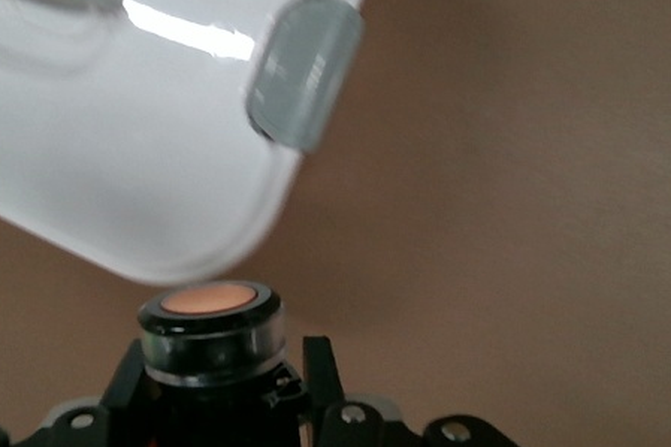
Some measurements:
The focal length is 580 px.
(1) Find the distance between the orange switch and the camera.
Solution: 12.7 cm
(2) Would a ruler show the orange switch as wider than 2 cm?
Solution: Yes
